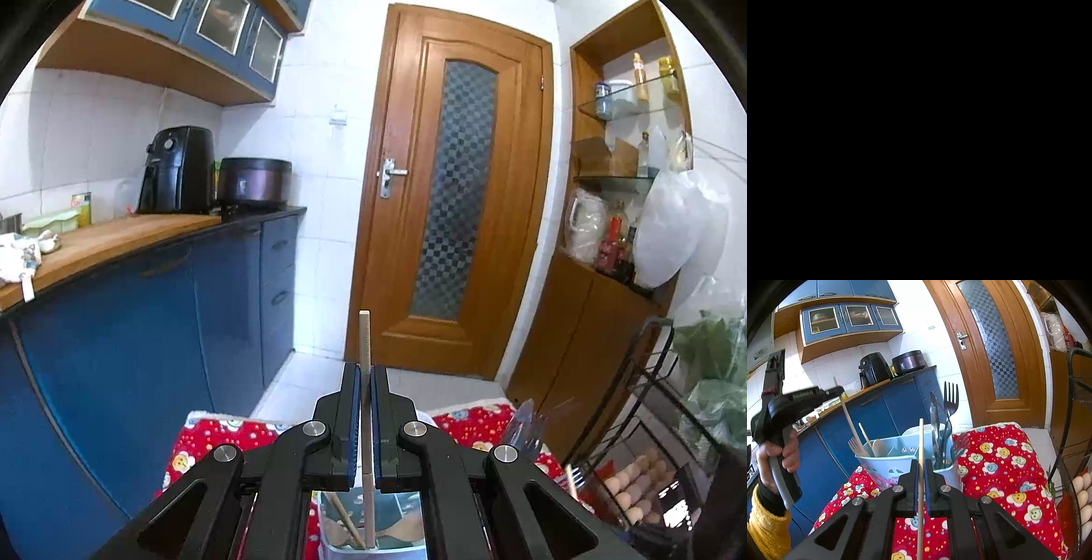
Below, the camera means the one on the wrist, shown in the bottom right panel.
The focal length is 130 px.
Pick the farther one: the red flowered tablecloth near [1001, 463] or the light blue utensil box near [895, 463].
the red flowered tablecloth
From this vantage point, how far off is the spot at pixel [883, 432]?
0.842 metres
Can you tell me whether the spot at pixel [925, 393] or the spot at pixel [1029, 476] is closer to the camera?
the spot at pixel [1029, 476]
The spot at pixel [896, 325] nearer to the lens than the spot at pixel [904, 531]? Return a boolean.
false
which one closer to camera, the spot at pixel [981, 454] or the spot at pixel [920, 348]?
the spot at pixel [981, 454]
